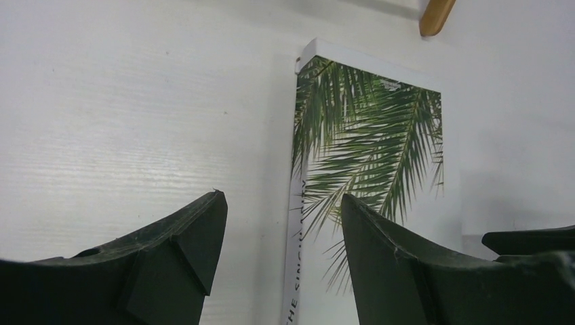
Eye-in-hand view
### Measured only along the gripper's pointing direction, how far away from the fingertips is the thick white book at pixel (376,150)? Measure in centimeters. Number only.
10.0

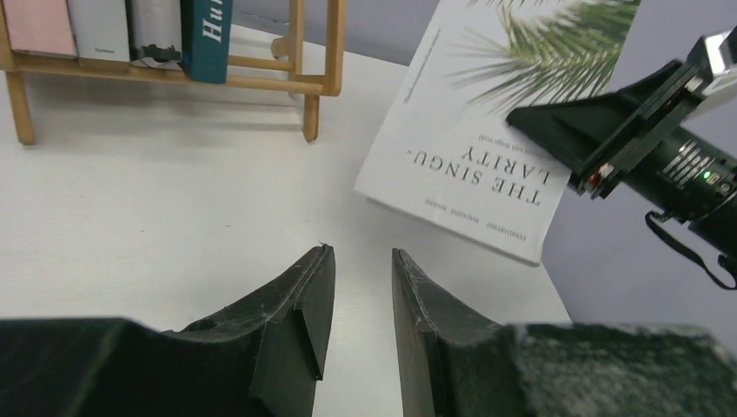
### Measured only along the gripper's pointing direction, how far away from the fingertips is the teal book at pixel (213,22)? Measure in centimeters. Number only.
31.8

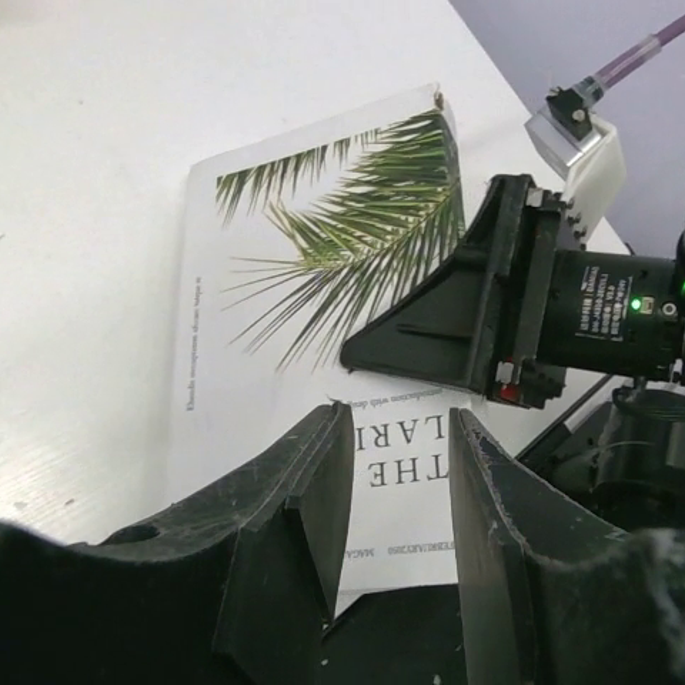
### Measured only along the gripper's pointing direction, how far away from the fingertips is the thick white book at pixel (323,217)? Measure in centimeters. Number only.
20.1

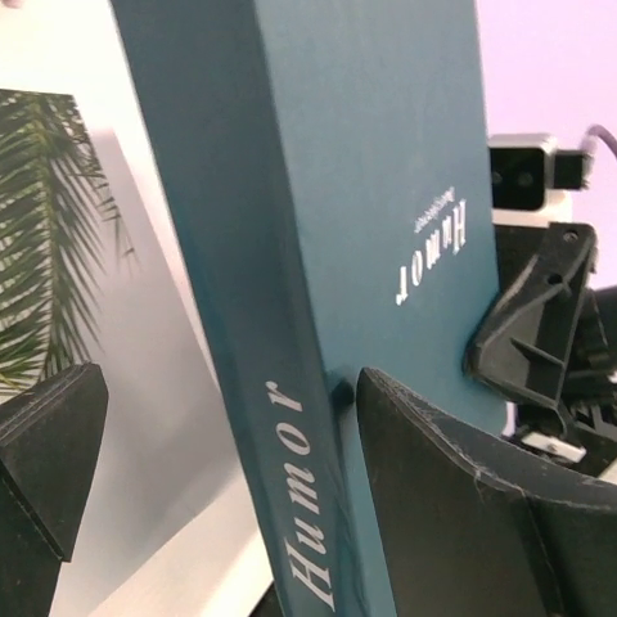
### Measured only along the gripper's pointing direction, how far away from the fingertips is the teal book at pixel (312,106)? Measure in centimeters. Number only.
4.2

